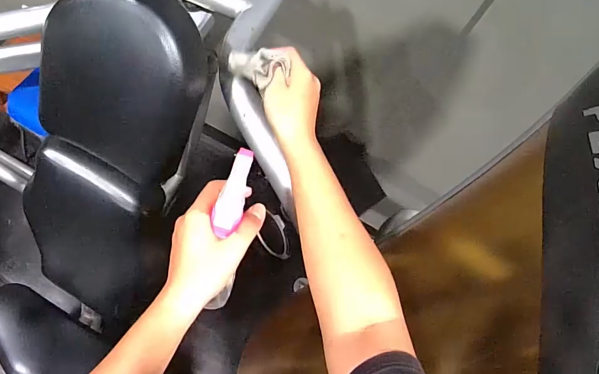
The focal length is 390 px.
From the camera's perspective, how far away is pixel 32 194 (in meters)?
0.610

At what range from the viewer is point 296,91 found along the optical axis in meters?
0.459

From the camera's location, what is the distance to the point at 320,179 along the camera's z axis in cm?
43.2

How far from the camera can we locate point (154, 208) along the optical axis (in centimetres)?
58.7

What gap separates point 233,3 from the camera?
587 millimetres

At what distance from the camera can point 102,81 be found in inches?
17.55

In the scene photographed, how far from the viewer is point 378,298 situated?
366 millimetres

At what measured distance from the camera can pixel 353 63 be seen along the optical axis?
113.1cm

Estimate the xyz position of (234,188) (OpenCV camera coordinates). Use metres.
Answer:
(-0.060, 0.002, 0.358)

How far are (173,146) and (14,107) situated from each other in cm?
91.9

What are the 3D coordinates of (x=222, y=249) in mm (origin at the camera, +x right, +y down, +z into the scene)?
(-73, 61, 363)

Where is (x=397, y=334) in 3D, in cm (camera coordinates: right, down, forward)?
(10.4, 13.9, 35.1)

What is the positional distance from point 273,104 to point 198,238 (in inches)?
7.55

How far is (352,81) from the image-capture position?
1.177m
